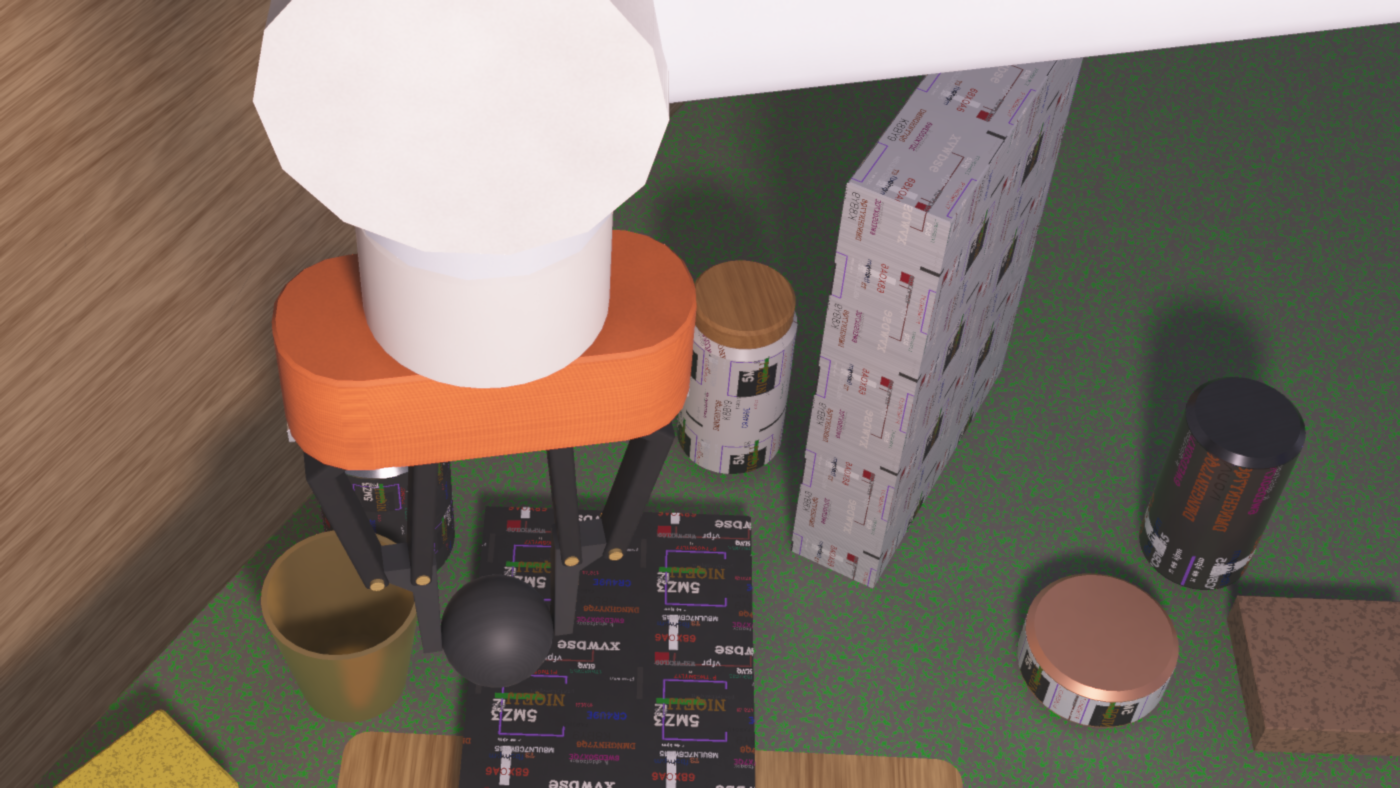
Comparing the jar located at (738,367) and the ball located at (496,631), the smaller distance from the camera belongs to the ball.
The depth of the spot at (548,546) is 110 cm.
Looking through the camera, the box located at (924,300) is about 94 cm away.
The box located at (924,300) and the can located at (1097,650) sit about 25 cm from each other.
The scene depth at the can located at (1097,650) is 106 cm.
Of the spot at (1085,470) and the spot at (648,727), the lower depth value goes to the spot at (648,727).
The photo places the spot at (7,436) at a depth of 113 cm.
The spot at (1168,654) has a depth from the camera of 106 cm.
